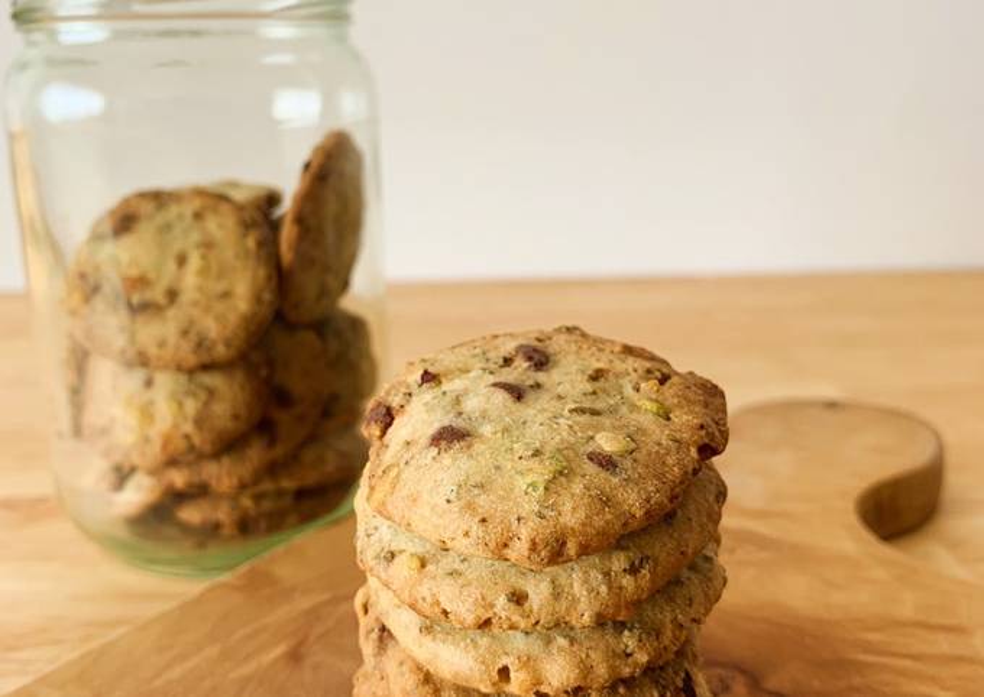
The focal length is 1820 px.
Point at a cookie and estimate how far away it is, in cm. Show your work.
Location: (547, 586)
Opposite edges: (374, 577), (715, 540)
Span in the image = √((715 - 374)² + (577 - 540)²) = 343 px
True span ≈ 6.7 cm
Depth = focal length · true span / span in the image = 1820 · 6.7 / 343 = 35.6 cm
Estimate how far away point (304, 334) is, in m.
0.48
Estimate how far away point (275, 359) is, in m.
0.47
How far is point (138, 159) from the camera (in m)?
0.49
